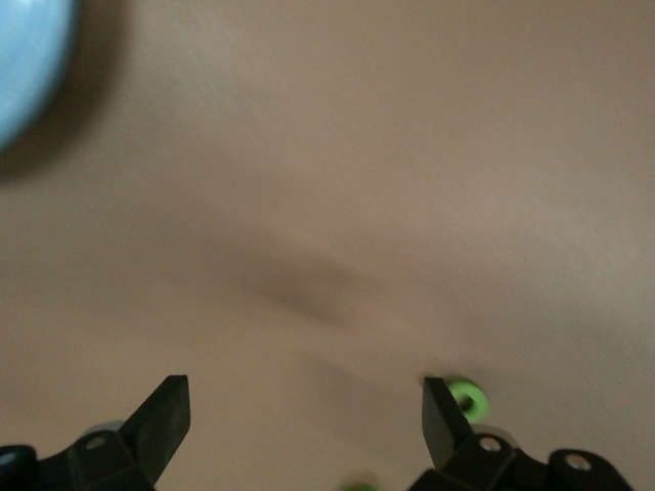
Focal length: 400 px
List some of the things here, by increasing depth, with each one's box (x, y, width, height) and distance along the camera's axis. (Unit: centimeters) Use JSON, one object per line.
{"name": "blue bowl", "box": [0, 0, 79, 151], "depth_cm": 18.2}
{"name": "green ring", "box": [447, 380, 43, 43], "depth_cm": 21.8}

